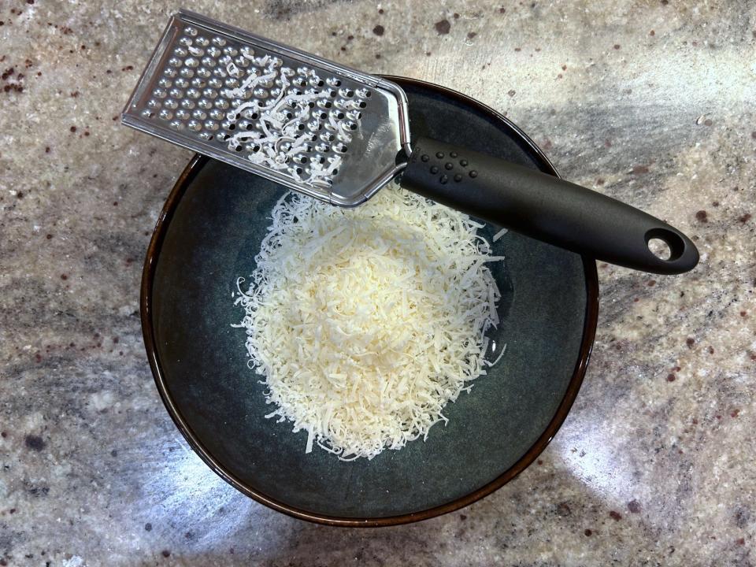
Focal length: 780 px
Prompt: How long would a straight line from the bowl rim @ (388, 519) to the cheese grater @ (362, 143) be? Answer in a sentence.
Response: A straight line from the bowl rim @ (388, 519) to the cheese grater @ (362, 143) would be 167 mm long.

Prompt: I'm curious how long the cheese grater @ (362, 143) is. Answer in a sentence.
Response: The longest side of the cheese grater @ (362, 143) is approximately 241 mm.

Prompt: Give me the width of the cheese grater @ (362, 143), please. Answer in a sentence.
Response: The real-world width of the cheese grater @ (362, 143) is close to 54 mm.

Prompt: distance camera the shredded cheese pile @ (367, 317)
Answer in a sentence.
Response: The scene depth at the shredded cheese pile @ (367, 317) is 357 mm.

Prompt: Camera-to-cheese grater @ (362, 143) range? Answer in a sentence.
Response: By my estimate, the cheese grater @ (362, 143) is 324 mm from the camera.

